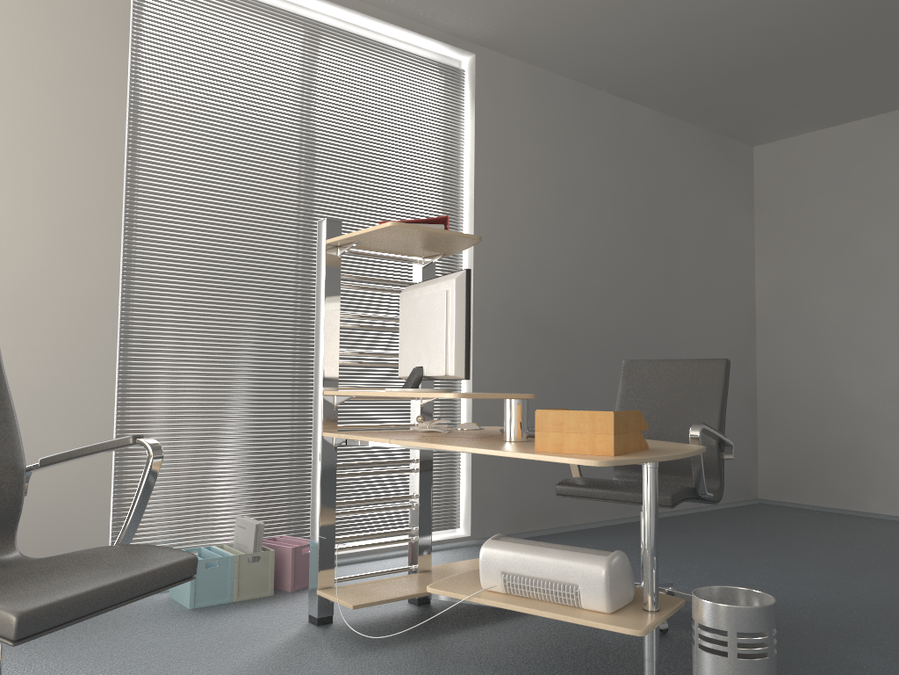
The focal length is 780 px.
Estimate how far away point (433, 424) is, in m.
3.06
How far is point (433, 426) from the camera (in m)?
3.18
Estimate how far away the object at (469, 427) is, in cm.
332.5
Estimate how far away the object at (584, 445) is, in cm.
222.3
